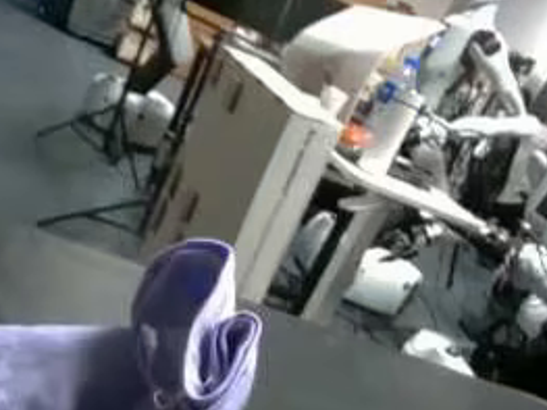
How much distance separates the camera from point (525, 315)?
6.942 feet

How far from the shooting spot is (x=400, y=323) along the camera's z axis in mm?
3220

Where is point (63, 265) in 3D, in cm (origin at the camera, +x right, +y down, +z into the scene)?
(-17.6, 5.0, 55.2)

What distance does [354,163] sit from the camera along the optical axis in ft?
5.236

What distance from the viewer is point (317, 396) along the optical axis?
0.554 meters

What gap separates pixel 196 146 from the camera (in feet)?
6.167

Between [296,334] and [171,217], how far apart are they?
130.9cm

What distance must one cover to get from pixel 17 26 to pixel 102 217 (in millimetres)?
3394

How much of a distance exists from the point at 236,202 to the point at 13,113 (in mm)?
2443

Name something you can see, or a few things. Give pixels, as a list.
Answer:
- shirt (192, 329)

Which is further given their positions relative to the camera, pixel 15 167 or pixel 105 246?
pixel 15 167

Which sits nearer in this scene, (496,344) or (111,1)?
(496,344)

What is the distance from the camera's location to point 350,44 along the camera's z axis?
8.736ft

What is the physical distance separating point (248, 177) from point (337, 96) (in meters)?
0.588

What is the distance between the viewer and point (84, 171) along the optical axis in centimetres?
320.9

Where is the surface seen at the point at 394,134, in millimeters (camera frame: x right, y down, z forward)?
(252, -148, 1531)

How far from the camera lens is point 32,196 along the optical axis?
8.752 ft
